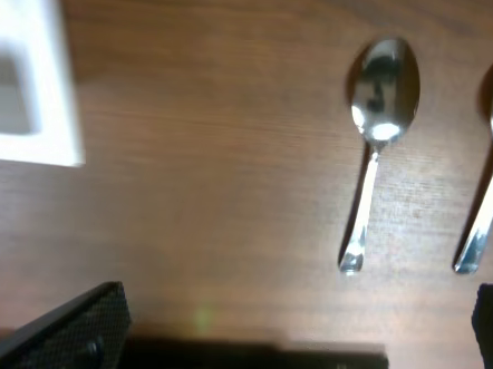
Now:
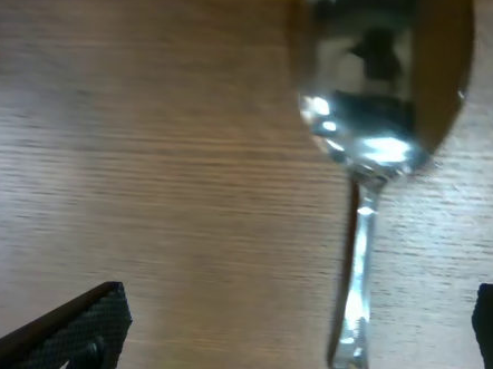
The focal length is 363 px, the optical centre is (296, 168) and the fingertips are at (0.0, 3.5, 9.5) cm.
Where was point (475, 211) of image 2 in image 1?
[420, 165]
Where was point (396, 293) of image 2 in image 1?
[380, 212]
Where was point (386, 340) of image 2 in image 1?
[372, 244]
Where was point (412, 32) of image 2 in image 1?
[396, 83]
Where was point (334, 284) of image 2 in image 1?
[349, 206]
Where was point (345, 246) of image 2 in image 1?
[358, 182]
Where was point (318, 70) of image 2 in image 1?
[355, 95]
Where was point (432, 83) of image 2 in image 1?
[403, 105]
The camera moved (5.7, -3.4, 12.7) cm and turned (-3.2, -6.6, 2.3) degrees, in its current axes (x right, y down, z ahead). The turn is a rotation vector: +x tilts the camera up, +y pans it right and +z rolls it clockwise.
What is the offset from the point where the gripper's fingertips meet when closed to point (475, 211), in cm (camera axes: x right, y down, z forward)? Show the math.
In image 1: (420, 165)
Lens distortion: small
Corrected for the turn = (420, 165) rotated by (3.2, 6.6, -2.3) degrees = (469, 138)
Disparity in y = 138 - 211 = -73 px
Pixels from centre = 138 - 168 = -30 px
Depth = (focal length · move down - pixels from centre · move ahead) / disparity = (363 · (-3.4) - (-30) · 12.7) / (-73) = (-1234.2 - (-381)) / (-73) = -853.2 / (-73) = 11.7 cm
Right of the camera = (x - centre x) · depth / focal length = (475 - 296) · 11.7 / 363 = 5.8 cm
Down from the camera = (y - centre y) · depth / focal length = (211 - 168) · 11.7 / 363 = 1.4 cm
From the fingertips = (right, down, depth) - fingertips = (5.8, 1.4, 11.7) - (0.0, 3.5, 9.5) = (5.8, -2.1, 2.2) cm
Between the fingers? no
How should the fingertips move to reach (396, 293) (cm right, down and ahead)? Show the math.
In image 1: (380, 212)
Lens distortion: small
Corrected for the turn = (380, 212) rotated by (3.2, 6.6, -2.3) degrees = (426, 188)
Disparity in y = 188 - 293 = -105 px
Pixels from centre = 188 - 168 = 20 px
Depth = (focal length · move down - pixels from centre · move ahead) / disparity = (363 · (-3.4) - 20 · 12.7) / (-105) = (-1234.2 - 254) / (-105) = -1488.2 / (-105) = 14.2 cm
Right of the camera = (x - centre x) · depth / focal length = (396 - 296) · 14.2 / 363 = 3.9 cm
Down from the camera = (y - centre y) · depth / focal length = (293 - 168) · 14.2 / 363 = 4.9 cm
From the fingertips = (right, down, depth) - fingertips = (3.9, 4.9, 14.2) - (0.0, 3.5, 9.5) = (3.9, 1.4, 4.7) cm
Between the fingers? no
